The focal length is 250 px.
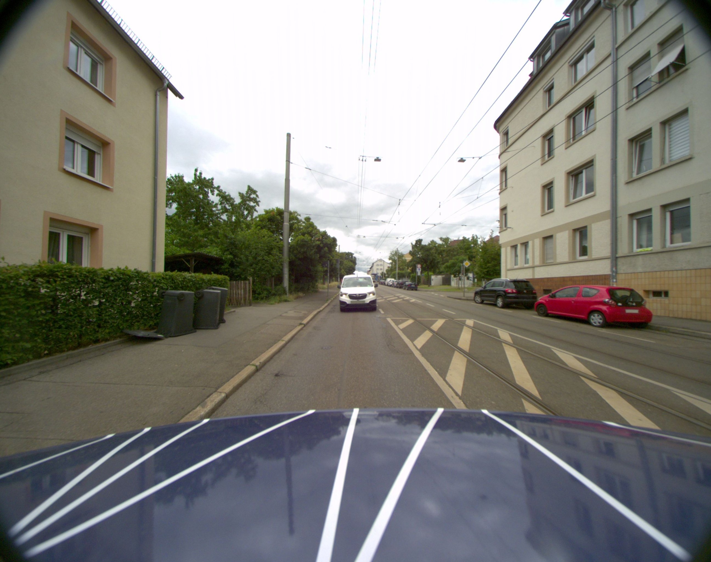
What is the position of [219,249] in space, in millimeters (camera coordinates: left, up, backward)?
(9092, 2240, -16462)

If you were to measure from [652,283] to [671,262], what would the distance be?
966 millimetres

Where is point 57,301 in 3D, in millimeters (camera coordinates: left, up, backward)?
(4590, -280, -3830)

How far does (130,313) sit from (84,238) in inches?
155

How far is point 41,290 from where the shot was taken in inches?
145

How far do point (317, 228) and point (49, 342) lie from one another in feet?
46.4

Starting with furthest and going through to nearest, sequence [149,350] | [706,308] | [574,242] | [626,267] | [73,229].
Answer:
[574,242] > [626,267] > [706,308] > [73,229] > [149,350]

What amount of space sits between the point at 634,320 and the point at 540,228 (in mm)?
9817

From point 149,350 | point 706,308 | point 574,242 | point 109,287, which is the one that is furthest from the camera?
point 574,242

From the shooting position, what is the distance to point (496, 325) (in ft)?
30.9

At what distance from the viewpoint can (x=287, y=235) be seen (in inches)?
631

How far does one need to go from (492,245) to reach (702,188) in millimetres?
46305

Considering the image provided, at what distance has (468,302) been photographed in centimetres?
1851

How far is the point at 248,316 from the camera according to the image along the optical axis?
9.48 metres

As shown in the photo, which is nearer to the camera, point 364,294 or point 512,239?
point 364,294

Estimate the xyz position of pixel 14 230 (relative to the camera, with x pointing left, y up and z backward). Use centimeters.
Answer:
(744, 115, -542)

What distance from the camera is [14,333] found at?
11.2ft

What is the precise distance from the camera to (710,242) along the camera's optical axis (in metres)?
8.42

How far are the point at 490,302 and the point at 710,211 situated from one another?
841 cm

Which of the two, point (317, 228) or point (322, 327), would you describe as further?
point (317, 228)

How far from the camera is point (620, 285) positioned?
11.2 meters

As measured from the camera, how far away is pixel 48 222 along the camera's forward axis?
236 inches

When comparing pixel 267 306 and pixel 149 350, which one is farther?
pixel 267 306
